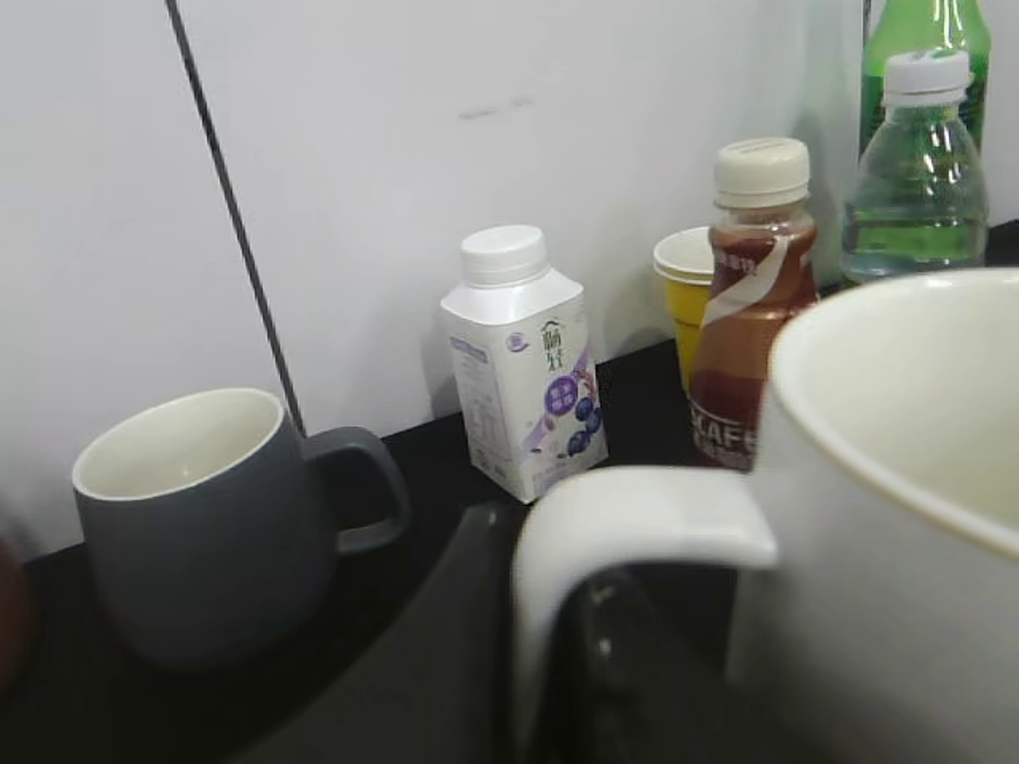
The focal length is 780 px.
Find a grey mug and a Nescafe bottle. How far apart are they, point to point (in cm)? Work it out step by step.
Grey mug: at (214, 540), depth ~ 27.9 cm
Nescafe bottle: at (766, 231), depth ~ 27.4 cm
Offset in the image plane ~ 22.3 cm
Depth offset = 27.9 - 27.4 = 0.5 cm
Total distance = sqrt(offset in the image plane**2 + depth offset**2) = sqrt(22.3**2 + 0.5**2) = 22.3 cm
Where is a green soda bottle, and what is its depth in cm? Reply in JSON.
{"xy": [914, 24], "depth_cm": 39.3}
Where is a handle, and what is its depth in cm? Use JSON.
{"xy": [344, 438], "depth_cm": 31.9}
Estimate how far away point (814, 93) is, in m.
0.489
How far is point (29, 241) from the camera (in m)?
0.343
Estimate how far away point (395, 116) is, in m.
0.388
